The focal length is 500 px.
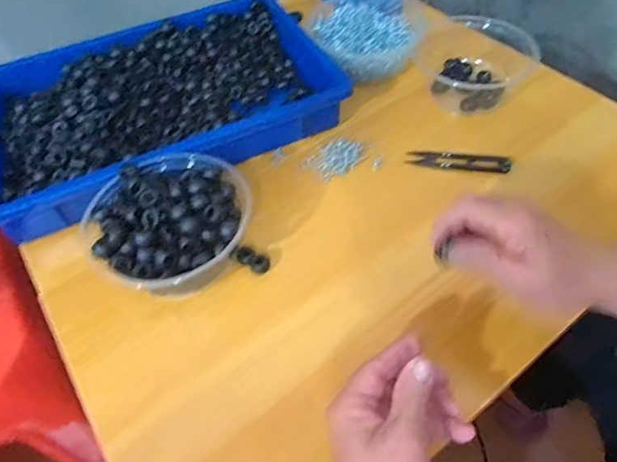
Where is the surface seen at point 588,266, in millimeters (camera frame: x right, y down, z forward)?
(182, 22, 323)

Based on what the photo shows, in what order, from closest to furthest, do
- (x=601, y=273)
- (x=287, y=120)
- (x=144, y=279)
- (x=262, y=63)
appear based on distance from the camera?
(x=601, y=273) → (x=144, y=279) → (x=287, y=120) → (x=262, y=63)

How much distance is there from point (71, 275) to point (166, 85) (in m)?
0.24

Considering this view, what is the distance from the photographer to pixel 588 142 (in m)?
0.55

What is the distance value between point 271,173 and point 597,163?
1.187 ft

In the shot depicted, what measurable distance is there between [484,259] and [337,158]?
0.22 metres

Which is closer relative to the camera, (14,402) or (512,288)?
(512,288)

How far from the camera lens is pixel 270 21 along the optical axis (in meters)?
0.64

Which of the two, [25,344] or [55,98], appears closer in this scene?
[25,344]

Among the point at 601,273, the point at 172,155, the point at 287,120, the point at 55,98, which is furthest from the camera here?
the point at 55,98

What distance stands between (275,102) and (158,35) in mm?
170

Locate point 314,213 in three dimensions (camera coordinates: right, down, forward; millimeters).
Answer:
(6, -18, 476)

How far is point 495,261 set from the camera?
0.33 metres

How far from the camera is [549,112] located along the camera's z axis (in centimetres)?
56.6

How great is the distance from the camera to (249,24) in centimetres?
62.7

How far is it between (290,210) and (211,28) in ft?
0.94

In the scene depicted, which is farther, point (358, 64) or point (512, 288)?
point (358, 64)

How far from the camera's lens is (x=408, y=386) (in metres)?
0.32

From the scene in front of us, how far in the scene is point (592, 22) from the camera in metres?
0.93

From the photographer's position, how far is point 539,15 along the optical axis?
3.308ft

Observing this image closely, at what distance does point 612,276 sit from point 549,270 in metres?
0.04

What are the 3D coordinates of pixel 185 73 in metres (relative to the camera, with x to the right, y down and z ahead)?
(-0.144, -0.188, 0.587)

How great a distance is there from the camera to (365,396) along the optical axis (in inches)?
12.76
